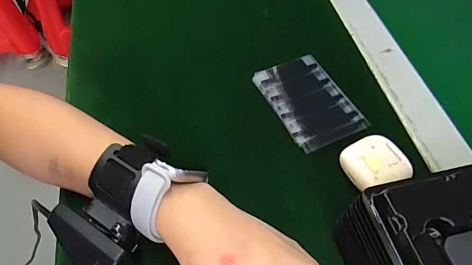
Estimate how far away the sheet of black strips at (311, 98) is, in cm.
33.1
